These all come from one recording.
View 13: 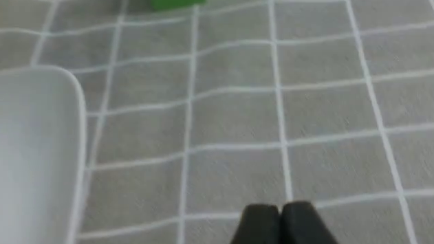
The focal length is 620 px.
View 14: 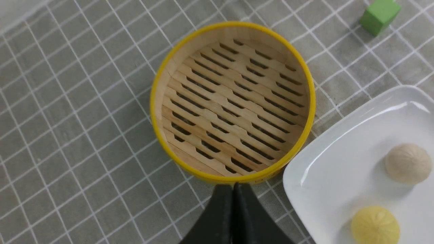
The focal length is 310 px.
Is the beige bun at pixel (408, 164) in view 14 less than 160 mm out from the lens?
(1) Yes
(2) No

2

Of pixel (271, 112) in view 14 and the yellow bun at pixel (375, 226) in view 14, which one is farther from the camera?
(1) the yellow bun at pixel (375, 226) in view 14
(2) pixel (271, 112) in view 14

2

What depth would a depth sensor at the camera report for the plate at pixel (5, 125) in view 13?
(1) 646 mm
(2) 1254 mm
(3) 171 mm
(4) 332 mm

4

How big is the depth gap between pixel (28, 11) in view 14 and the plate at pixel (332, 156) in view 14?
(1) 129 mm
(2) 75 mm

1

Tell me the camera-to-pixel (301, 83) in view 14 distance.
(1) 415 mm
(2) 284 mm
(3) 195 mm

1

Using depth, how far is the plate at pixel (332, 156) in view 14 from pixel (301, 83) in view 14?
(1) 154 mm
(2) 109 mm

2

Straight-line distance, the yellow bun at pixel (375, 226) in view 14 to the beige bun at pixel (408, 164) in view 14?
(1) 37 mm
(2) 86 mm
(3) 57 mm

2

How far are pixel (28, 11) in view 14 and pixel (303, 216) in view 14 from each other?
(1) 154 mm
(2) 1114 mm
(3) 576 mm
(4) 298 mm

3

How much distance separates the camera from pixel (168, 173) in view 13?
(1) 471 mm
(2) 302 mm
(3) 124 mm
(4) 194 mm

2

